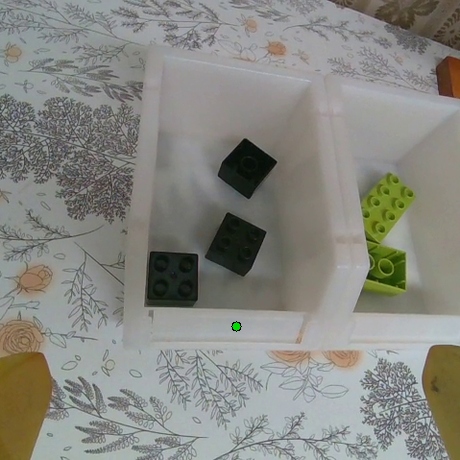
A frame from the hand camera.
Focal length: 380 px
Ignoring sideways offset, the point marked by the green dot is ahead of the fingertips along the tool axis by 102 mm.
